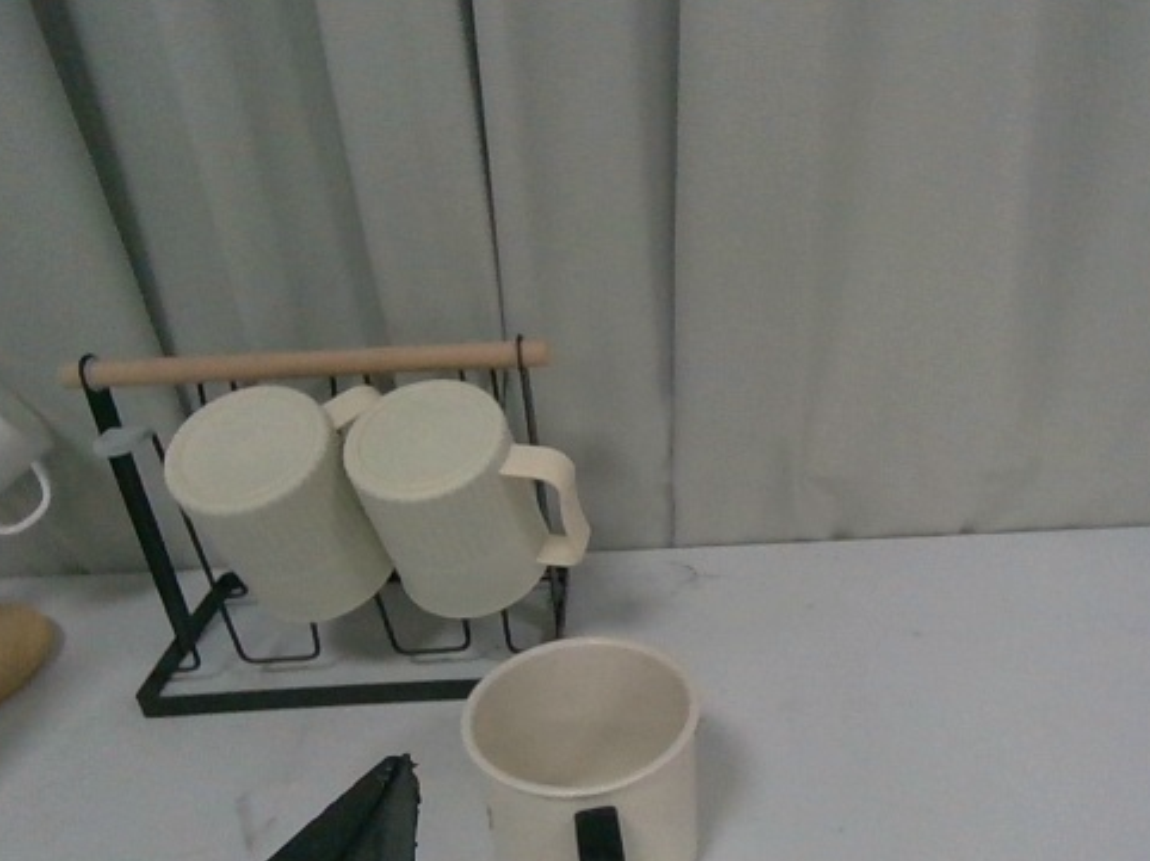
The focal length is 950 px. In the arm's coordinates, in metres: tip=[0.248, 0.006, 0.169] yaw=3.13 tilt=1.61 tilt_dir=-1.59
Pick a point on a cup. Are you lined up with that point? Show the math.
Cup: at (580, 726)
Going straight down, the gripper lands: below the picture
Gap right in the picture ≈ -0.065 m
Gap up in the picture ≈ 0.273 m
Picture right, in the arm's axes = (cos(yaw), sin(yaw)) = (cos(3.13), sin(3.13)) = (-1.000, 0.012)
Picture up, in the arm's axes = (-sin(yaw), cos(yaw)) = (-0.012, -1.000)
Move = gap right × picture right + gap up × picture up = -0.065 × (-1.000, 0.012) + 0.273 × (-0.012, -1.000) = (0.062, -0.274) m
New position = tip + move = (0.248, 0.006) + (0.062, -0.274) = (0.310, -0.268) m
Length of the move = √(0.062² + (-0.274)²) = 0.281 m
Lined up (within 0.02 m)? 0.281 ≥ 0.02, so no
